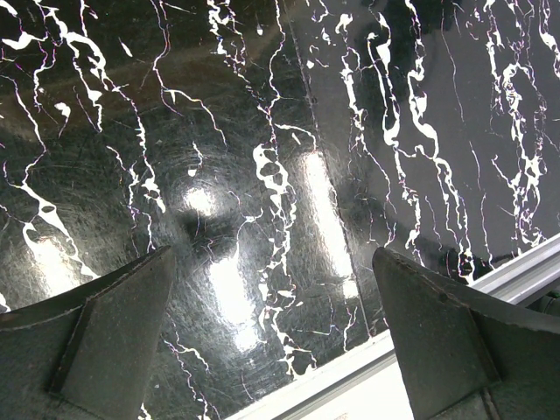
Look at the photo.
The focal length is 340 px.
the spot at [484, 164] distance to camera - 37 cm
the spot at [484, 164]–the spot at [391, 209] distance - 14 cm
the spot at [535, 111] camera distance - 40 cm
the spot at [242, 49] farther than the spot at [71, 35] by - 4 cm
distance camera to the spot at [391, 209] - 33 cm
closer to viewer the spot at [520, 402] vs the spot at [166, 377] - The spot at [520, 402]
